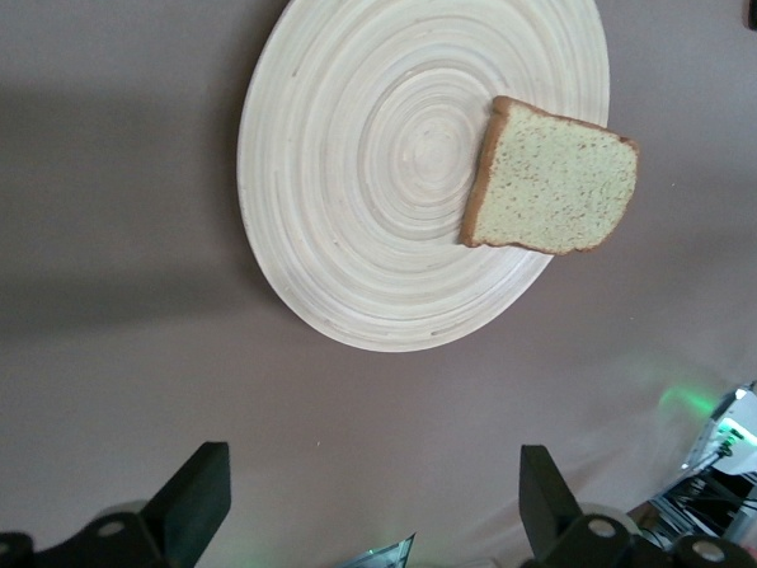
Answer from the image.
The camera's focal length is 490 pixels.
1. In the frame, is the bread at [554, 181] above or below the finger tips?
Above
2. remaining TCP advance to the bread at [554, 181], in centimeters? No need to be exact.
24 cm
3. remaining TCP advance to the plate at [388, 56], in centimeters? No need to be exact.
16 cm
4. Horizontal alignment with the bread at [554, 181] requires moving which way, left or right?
Right
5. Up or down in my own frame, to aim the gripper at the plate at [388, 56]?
Up
